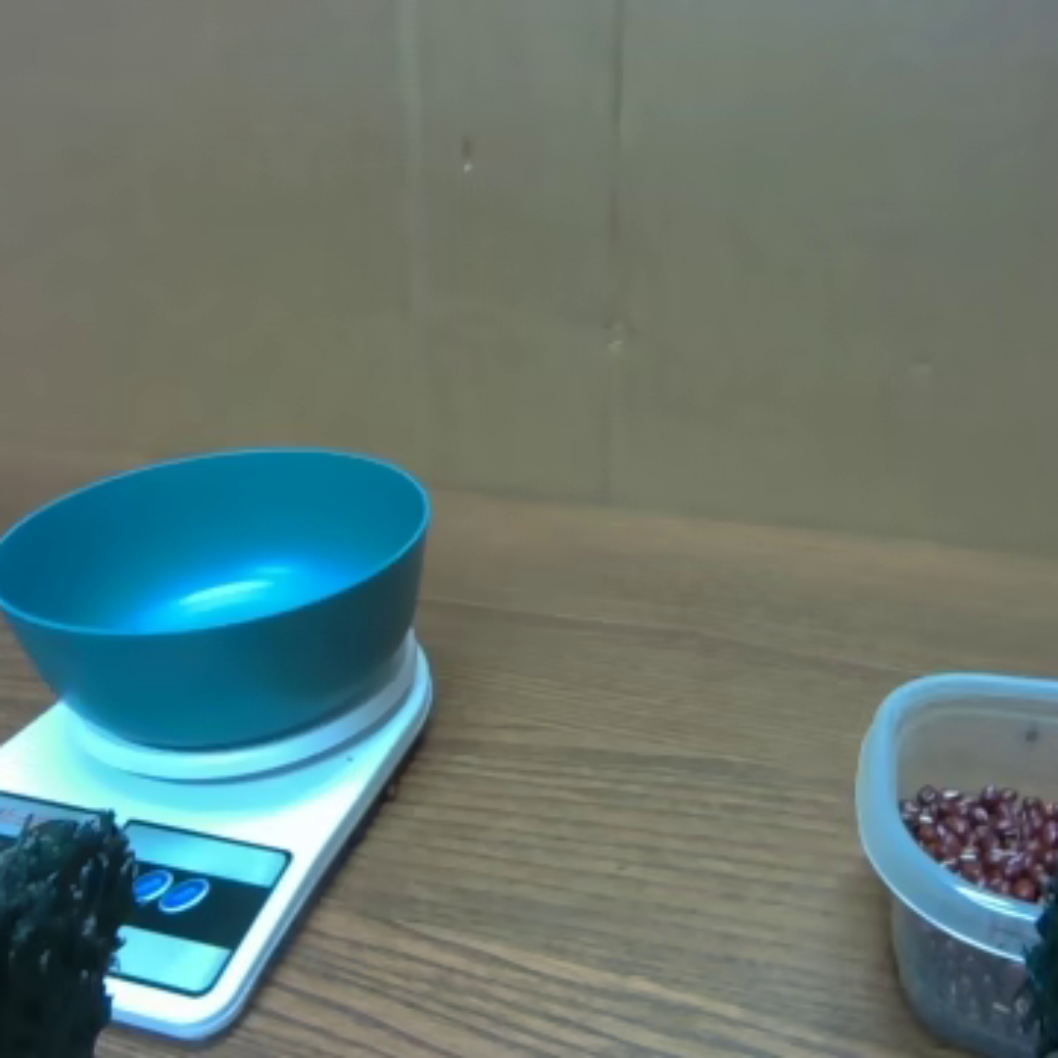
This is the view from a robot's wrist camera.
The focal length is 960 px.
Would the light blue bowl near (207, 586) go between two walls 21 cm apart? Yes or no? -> yes
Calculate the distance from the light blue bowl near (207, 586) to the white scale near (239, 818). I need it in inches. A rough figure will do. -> 6
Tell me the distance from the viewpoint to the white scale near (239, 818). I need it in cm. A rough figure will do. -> 34
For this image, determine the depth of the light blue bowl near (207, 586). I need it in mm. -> 447
